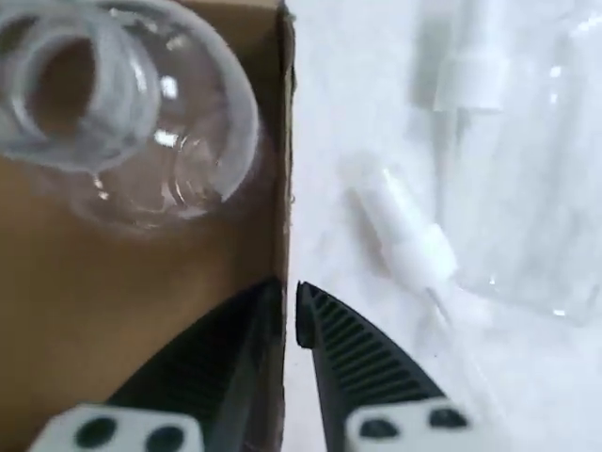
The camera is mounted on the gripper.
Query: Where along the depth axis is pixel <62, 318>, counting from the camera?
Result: 6 in.
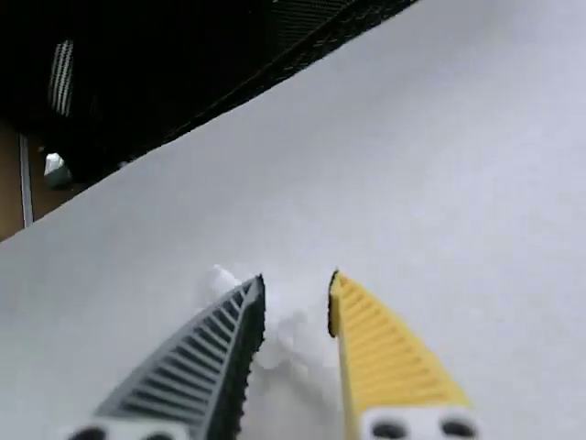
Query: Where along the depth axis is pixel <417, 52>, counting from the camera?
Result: 8 in.
